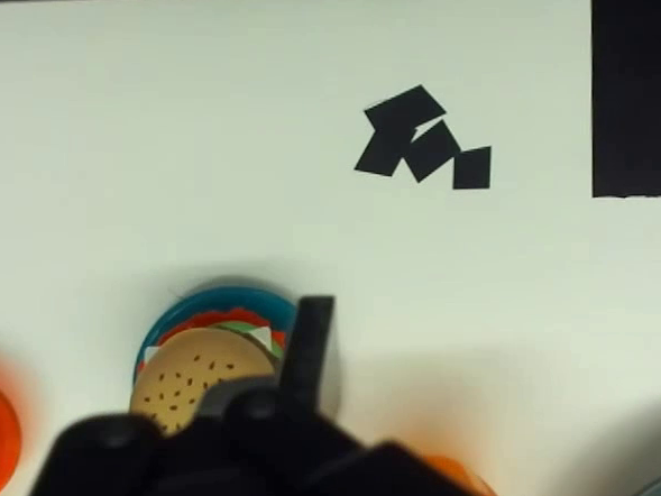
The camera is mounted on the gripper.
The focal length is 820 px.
Question: Guess how far point 444,348 is from the lens. Answer in millimeters. Roughly is fine. Reply in plain English.
Answer: About 397 mm from the camera.

Question: Depth estimate for point 92,293, please. Answer in millimeters. Roughly is fine. Reply in plain English.
Answer: Roughly 415 mm.

Question: is point 608,167 further away than 900 mm from cam
Answer: no

Question: Q: distance between point 92,293 and point 143,137, in millimeters? Roughly is fine. Reply in plain English.
Answer: Roughly 80 mm in a straight line.

Question: If I'm looking through this camera, how far away is point 494,300, in millimeters? Roughly is fine. Reply in plain English.
Answer: I'd estimate 393 mm.

Question: dist point 602,396 to point 494,300, in millimeters? Roughly is fine. Reply in plain English.
Answer: 69 mm or so.

